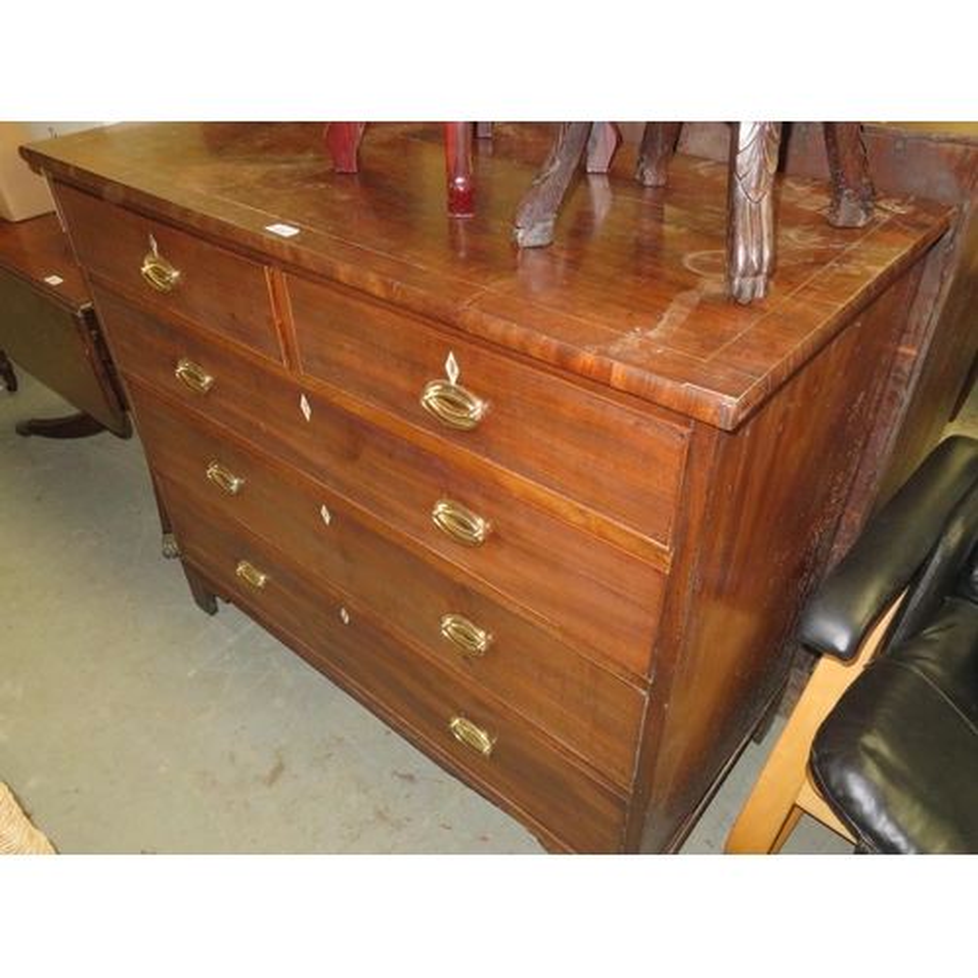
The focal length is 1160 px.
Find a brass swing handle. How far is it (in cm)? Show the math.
Position in the image: (452, 405)
Edge pixels: (425, 390), (480, 419)
Span in the image = √((480 − 425)² + (419 − 390)²) = 62 px
Actual span ≈ 6.7 cm
Depth = focal length × actual span / span in the image = 1160 × 6.7 / 62 = 125.4 cm
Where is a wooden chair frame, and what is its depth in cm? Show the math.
Position in the image: (793, 757)
Edge pixels: (752, 853), (900, 595)
Span in the image = √((900 − 752)² + (853 − 595)²) = 297 px
Actual span ≈ 40.1 cm
Depth = focal length × actual span / span in the image = 1160 × 40.1 / 297 = 156.6 cm
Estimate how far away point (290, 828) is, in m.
1.83
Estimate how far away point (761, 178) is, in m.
1.12
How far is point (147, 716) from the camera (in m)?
2.03
